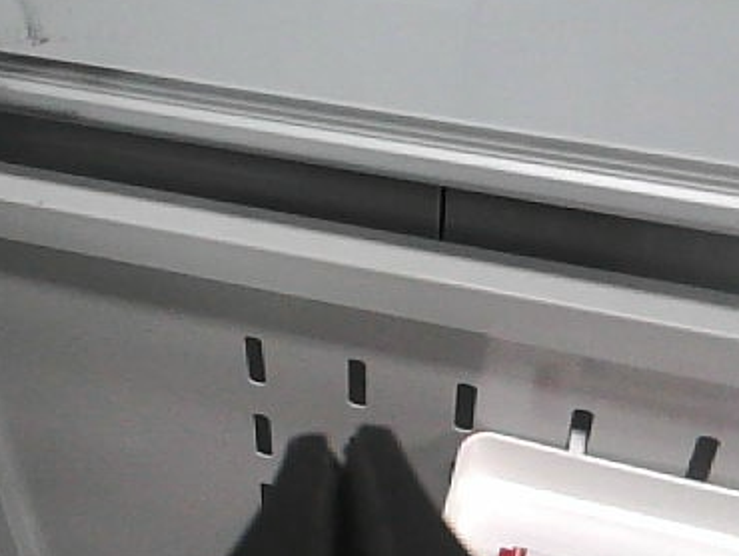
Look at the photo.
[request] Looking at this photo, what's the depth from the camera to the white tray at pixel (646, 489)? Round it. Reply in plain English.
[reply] From where the picture was taken, the white tray at pixel (646, 489) is about 34 cm away.
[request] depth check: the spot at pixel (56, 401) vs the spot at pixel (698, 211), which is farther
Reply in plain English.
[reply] Looking at the spot at pixel (56, 401) and the spot at pixel (698, 211), the one further back is the spot at pixel (56, 401).
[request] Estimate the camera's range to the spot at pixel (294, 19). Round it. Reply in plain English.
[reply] The distance between the lens and the spot at pixel (294, 19) is 26 cm.
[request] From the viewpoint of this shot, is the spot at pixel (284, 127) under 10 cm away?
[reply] no
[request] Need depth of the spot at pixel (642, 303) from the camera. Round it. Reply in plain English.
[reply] The spot at pixel (642, 303) is at a depth of 29 cm.
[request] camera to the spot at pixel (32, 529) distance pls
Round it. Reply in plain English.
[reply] The estimated depth of the spot at pixel (32, 529) from the camera is 49 cm.
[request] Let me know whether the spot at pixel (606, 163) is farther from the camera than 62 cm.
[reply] no
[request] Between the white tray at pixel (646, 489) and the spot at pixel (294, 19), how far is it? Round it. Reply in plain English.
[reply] Between the spot at pixel (294, 19) and the white tray at pixel (646, 489), the distance is 20 cm.
